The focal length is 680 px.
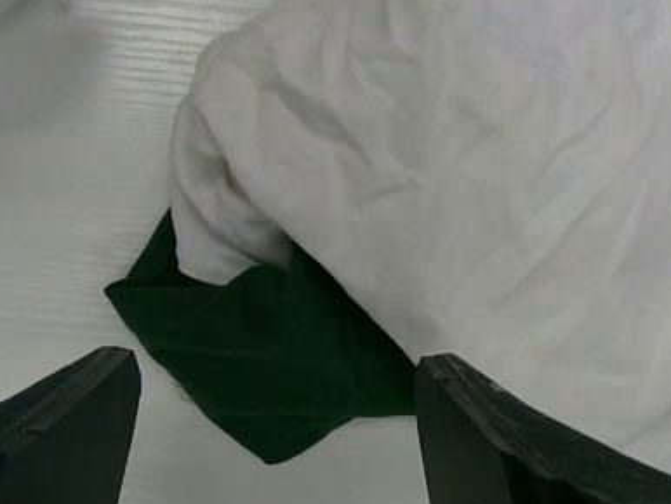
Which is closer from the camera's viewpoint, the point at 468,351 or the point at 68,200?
the point at 468,351

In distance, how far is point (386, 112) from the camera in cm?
21.0

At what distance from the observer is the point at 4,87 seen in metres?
0.257

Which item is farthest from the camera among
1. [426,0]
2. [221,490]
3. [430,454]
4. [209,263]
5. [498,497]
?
[221,490]

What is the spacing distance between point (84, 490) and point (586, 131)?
0.625 ft

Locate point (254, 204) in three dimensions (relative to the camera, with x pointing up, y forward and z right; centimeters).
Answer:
(1.6, 22.4, -2.7)

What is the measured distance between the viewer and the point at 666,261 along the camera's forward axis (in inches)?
9.80

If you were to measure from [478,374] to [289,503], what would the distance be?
189 mm

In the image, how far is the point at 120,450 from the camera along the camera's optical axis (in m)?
0.134

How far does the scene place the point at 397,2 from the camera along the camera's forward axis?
208 millimetres

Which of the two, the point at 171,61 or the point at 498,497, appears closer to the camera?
the point at 498,497

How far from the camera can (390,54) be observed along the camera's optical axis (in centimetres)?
20.8

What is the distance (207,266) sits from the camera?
256 mm

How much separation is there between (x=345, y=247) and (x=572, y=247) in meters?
0.078

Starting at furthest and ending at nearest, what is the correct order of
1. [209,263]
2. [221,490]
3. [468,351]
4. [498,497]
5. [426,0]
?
[221,490], [209,263], [468,351], [426,0], [498,497]

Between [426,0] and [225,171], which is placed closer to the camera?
[426,0]

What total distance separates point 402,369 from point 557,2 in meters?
0.137

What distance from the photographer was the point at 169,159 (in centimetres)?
25.0

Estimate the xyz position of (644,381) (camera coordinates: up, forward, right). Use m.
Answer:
(-0.047, 0.247, 0.111)

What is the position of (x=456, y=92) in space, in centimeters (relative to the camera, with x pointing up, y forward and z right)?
(4.8, 21.0, 3.6)

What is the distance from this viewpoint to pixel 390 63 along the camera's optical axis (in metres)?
0.208

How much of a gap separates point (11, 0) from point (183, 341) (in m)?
0.129
